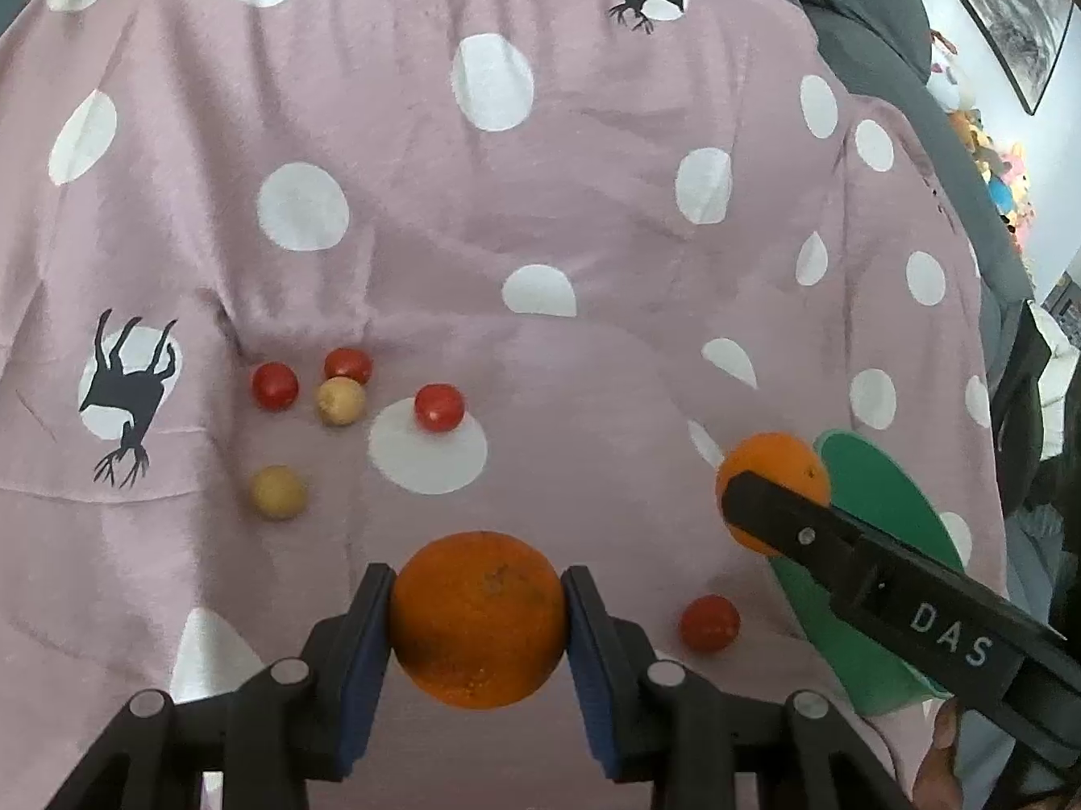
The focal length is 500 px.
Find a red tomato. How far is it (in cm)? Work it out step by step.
Pixel: (440, 405)
Opposite edges: (414, 408), (464, 408)
Apparent size = 464 − 414 = 50 px
Actual size ≈ 2.8 cm
Distance = focal length × actual size ÷ apparent size = 500 × 2.8 ÷ 50 = 28.0 cm
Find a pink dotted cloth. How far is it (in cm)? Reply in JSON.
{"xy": [646, 230], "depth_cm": 37.0}
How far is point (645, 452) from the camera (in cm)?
30.3
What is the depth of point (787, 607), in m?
0.228
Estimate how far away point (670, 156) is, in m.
0.323
